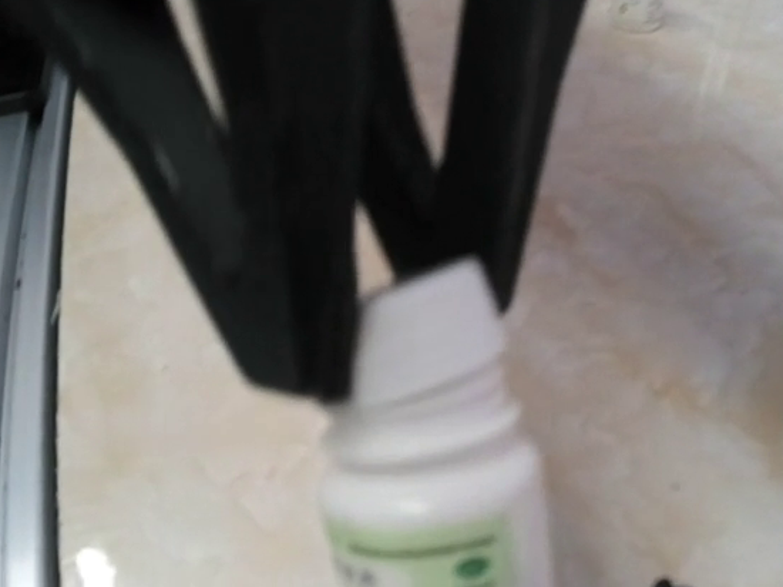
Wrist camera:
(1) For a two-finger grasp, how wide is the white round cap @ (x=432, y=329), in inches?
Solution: About 0.5 inches
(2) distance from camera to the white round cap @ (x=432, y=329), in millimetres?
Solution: About 81 millimetres
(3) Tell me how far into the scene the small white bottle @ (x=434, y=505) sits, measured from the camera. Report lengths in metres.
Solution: About 0.077 metres
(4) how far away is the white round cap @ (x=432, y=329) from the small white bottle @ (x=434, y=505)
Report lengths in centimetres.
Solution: About 1.9 centimetres
